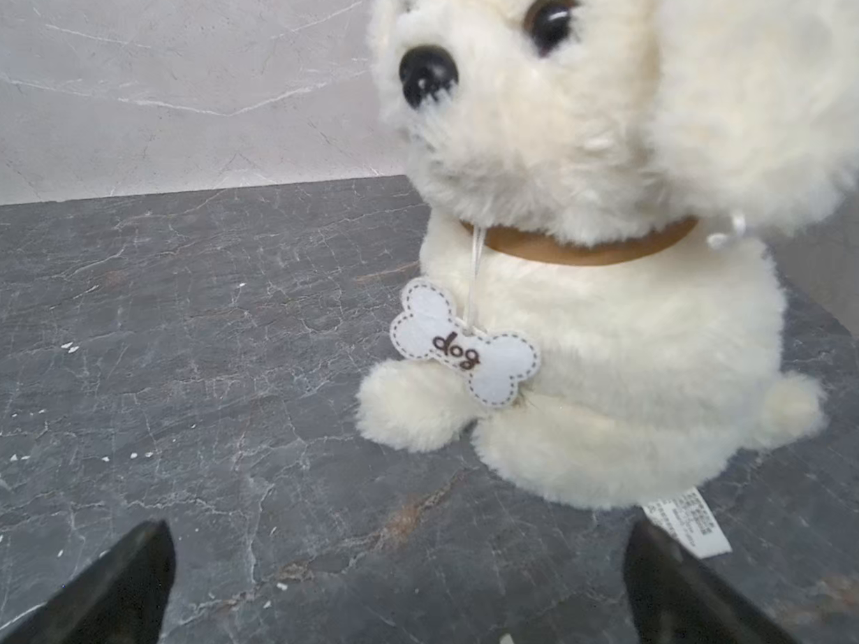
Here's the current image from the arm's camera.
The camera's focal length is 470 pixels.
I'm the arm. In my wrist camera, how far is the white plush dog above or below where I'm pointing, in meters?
Up 0.052 m
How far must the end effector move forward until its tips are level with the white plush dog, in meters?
0.061 m
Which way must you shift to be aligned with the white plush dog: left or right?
Right
